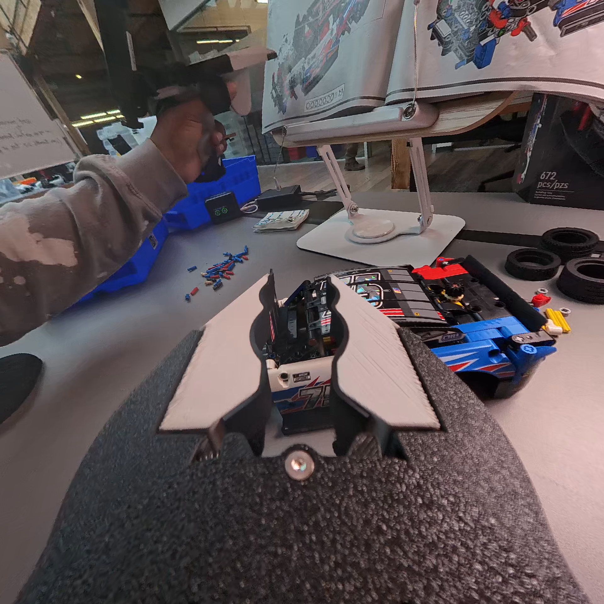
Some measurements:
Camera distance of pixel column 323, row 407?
Maybe 0.197 m.

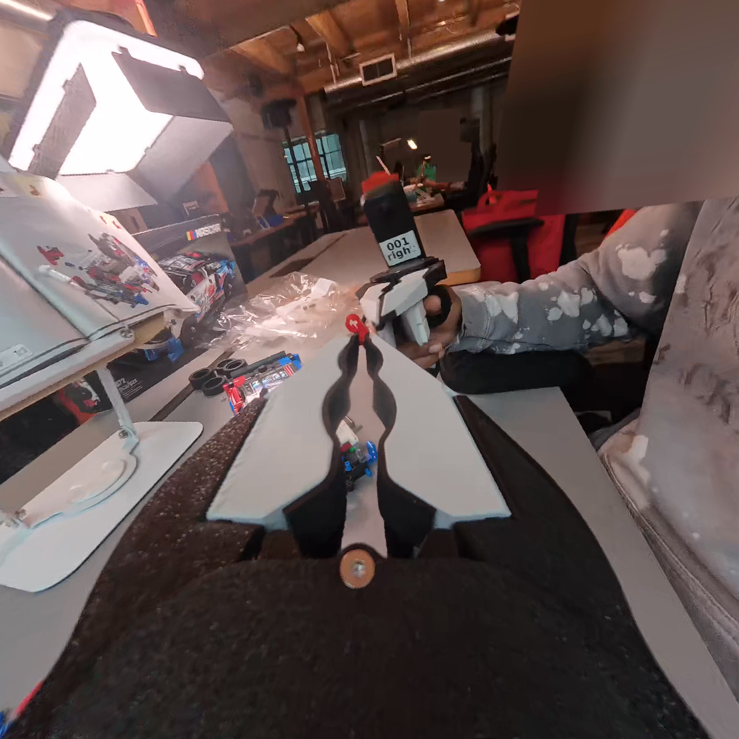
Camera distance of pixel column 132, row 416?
Maybe 0.532 m.

